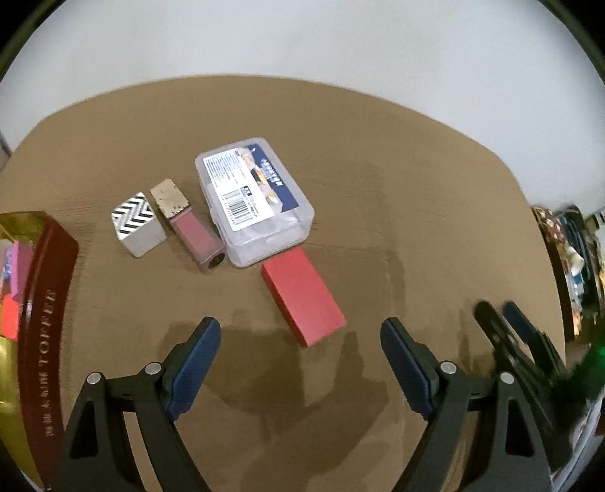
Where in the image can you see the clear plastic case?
[255,201]

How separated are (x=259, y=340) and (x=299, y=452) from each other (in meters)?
0.087

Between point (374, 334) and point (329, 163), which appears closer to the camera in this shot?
point (374, 334)

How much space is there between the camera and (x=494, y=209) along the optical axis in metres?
0.273

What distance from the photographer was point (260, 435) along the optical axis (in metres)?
0.121

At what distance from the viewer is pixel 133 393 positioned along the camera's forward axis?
51mm

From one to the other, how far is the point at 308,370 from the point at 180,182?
0.191 metres

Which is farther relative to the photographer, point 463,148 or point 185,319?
point 463,148

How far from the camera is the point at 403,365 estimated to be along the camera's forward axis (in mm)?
78

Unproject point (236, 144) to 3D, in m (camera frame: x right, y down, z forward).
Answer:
(-0.055, -0.095, 0.175)

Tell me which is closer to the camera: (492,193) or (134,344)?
(134,344)

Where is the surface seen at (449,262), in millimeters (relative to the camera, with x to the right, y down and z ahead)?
(153, 5, 210)

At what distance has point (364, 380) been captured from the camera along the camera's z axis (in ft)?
0.491

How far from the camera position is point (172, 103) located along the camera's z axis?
0.235 meters

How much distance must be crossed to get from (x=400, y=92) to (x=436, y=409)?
45.1cm

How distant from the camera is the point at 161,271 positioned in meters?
0.152

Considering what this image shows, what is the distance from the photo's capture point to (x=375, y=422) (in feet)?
0.451

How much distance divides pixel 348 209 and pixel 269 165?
0.082m
